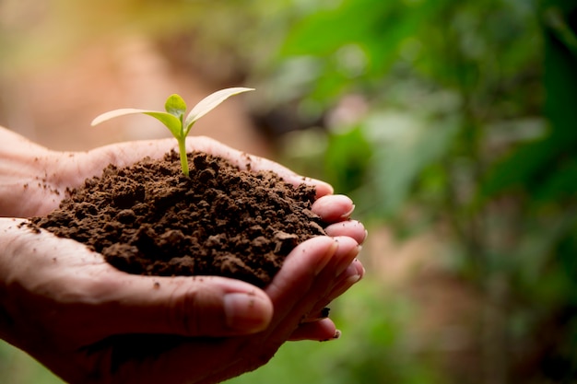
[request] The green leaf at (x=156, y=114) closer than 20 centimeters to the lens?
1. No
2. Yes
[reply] 1
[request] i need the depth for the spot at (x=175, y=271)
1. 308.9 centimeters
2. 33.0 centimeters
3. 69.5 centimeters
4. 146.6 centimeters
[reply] 2
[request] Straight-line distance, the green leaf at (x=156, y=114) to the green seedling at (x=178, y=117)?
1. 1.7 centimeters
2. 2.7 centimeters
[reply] 1
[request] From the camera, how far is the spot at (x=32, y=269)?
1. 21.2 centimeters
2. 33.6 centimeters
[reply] 2
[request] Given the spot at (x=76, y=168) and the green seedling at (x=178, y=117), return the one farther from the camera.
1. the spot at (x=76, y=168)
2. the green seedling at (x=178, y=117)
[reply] 1
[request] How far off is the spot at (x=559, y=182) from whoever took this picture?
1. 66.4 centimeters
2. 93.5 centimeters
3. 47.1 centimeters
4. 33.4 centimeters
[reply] 3
